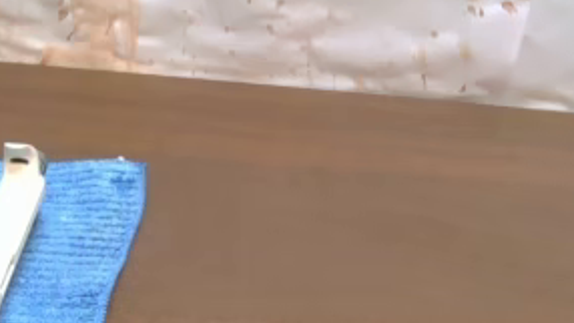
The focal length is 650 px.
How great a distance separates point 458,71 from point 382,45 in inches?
3.17

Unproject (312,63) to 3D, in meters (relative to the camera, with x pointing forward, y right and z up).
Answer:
(0.624, 0.023, 0.094)

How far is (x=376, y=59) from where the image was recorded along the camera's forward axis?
0.626 metres

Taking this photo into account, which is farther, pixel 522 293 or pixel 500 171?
pixel 500 171

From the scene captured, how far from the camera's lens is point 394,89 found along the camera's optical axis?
641 millimetres

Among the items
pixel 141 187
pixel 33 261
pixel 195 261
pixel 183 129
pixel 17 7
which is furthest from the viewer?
pixel 17 7

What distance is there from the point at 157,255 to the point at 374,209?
6.27 inches

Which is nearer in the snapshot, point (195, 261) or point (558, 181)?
point (195, 261)

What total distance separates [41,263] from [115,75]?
0.280m

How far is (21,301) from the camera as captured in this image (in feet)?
1.088

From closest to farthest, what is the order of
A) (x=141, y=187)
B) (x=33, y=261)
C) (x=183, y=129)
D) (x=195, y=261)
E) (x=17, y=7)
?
(x=33, y=261)
(x=195, y=261)
(x=141, y=187)
(x=183, y=129)
(x=17, y=7)

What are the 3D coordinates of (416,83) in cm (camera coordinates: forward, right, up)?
(64.0, 12.5, 7.6)

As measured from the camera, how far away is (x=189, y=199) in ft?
1.437

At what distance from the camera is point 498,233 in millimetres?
454

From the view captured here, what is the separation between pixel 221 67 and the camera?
62.0cm

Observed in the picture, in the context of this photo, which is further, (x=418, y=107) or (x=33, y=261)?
(x=418, y=107)

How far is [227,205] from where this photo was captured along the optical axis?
44.0 centimetres

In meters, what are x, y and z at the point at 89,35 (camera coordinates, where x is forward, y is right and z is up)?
(0.596, -0.184, 0.117)

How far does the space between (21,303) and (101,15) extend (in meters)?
0.333

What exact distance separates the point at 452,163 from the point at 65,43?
1.195 ft

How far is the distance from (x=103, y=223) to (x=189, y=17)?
263 mm

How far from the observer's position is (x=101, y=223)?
39.7 centimetres

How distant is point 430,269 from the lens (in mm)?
408
